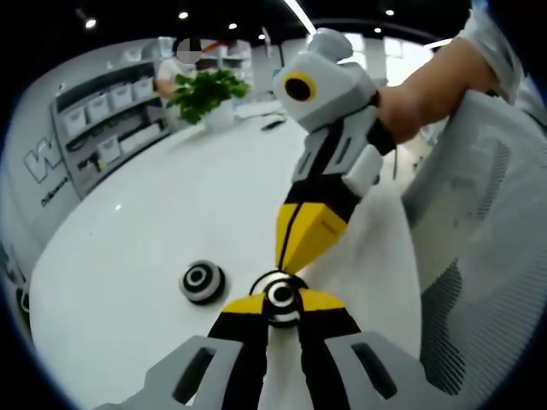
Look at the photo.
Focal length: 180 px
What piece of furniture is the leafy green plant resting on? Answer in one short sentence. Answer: The plant is on the white table.
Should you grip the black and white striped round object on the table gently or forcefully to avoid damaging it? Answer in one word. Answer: Gently
How far back from the lens is the point at pixel <280, 295>? Answer: 4.9 in.
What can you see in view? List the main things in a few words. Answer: Striped round objects, grippers, plant, table, shelves, chair, person's arm
